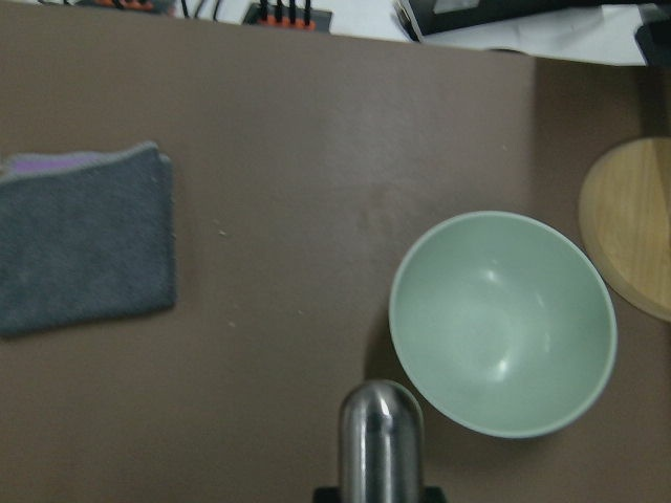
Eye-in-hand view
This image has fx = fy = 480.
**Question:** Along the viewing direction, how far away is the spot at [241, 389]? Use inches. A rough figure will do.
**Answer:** approximately 12 inches

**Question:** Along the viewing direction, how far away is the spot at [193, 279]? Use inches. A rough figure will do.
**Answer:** approximately 13 inches

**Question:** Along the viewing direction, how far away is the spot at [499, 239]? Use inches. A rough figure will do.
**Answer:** approximately 13 inches

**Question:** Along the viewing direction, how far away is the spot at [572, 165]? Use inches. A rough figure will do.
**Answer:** approximately 15 inches

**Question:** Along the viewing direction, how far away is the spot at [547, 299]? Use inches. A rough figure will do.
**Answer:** approximately 13 inches

